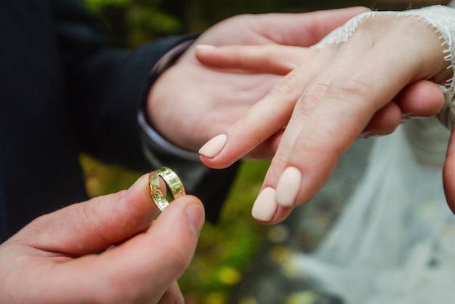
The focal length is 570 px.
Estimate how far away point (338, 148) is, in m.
0.28
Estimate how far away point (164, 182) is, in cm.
25.8
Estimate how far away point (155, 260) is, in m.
0.22
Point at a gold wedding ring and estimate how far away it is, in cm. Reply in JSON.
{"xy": [170, 185], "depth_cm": 25.0}
